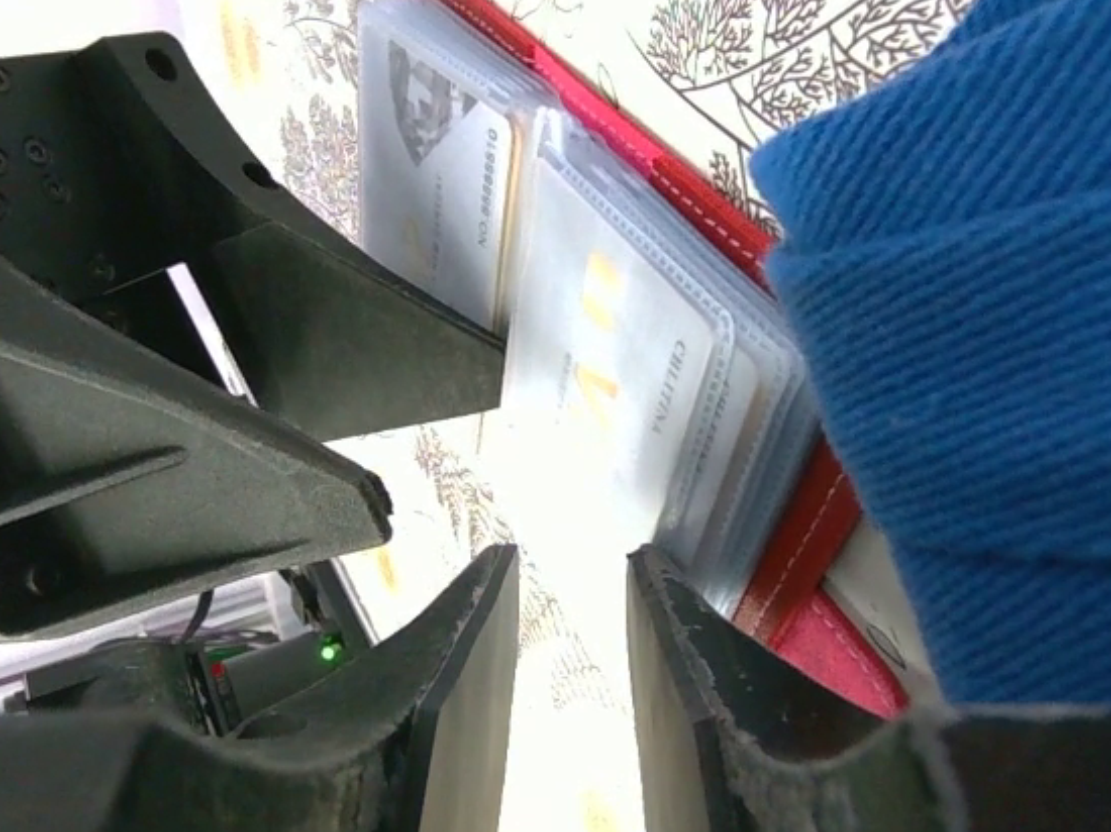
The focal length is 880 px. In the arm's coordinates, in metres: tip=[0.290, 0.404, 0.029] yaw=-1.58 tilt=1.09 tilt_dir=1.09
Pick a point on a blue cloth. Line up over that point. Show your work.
Blue cloth: pixel (1099, 255)
Spot straight below the gripper: (647, 534)
Offset right in the image ≈ 0.079 m
Offset up in the image ≈ 0.070 m
Image right, in the arm's axes = (cos(yaw), sin(yaw)) = (cos(-1.58), sin(-1.58)) = (-0.009, -1.000)
Image up, in the arm's axes = (-sin(yaw), cos(yaw)) = (1.000, -0.009)
Move = offset right × image right + offset up × image up = 0.079 × (-0.009, -1.000) + 0.070 × (1.000, -0.009) = (0.069, -0.080) m
New position = tip + move = (0.290, 0.404) + (0.069, -0.080) = (0.359, 0.324) m
Length of the move = √(0.069² + (-0.080)²) = 0.106 m
Lined up before the move (within 0.02 m)? 0.106 ≥ 0.02, so no
